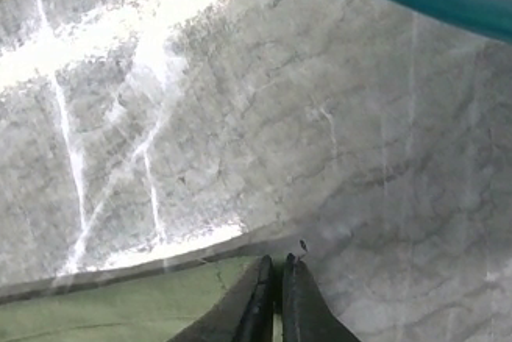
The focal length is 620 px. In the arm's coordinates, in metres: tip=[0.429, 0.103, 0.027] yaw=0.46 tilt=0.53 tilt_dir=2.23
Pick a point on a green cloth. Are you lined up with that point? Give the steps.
Green cloth: at (80, 334)
Spot straight below the gripper: (285, 249)
Offset right in the picture: about -0.055 m
Offset up in the picture: about -0.024 m
Picture right, in the arm's axes = (cos(yaw), sin(yaw)) = (cos(0.46), sin(0.46)) = (0.896, 0.444)
Picture up, in the arm's axes = (-sin(yaw), cos(yaw)) = (-0.444, 0.896)
Move = offset right * picture right + offset up * picture up = -0.055 * (0.896, 0.444) + (-0.024) * (-0.444, 0.896) = (-0.039, -0.046) m
New position = tip + move = (0.429, 0.103) + (-0.039, -0.046) = (0.390, 0.057) m
Distance to move = sqrt((-0.039)^2 + (-0.046)^2) = 0.060 m
Lined up (within 0.02 m)? 0.060 >= 0.02, so no
